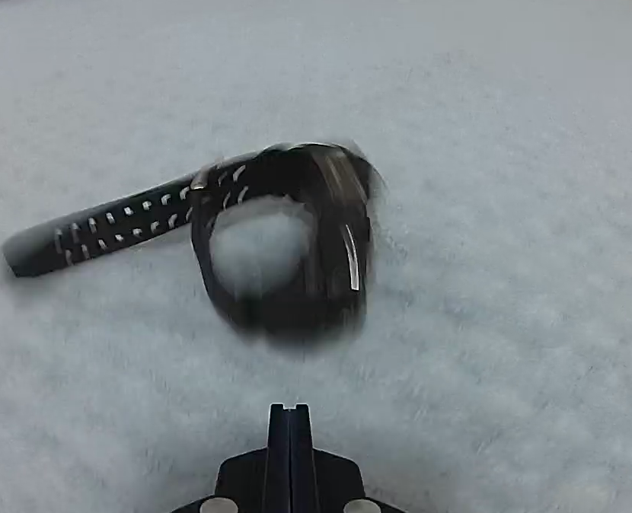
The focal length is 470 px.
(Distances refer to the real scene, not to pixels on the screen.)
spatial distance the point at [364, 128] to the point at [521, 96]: 12.9 centimeters.
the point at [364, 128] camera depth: 23.1 centimeters.
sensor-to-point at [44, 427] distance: 11.4 centimeters.
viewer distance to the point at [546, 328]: 14.5 centimeters.
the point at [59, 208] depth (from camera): 18.4 centimeters.
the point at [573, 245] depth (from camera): 17.6 centimeters.
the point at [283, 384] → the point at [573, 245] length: 13.4 centimeters.
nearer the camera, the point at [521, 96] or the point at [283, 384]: The point at [283, 384].
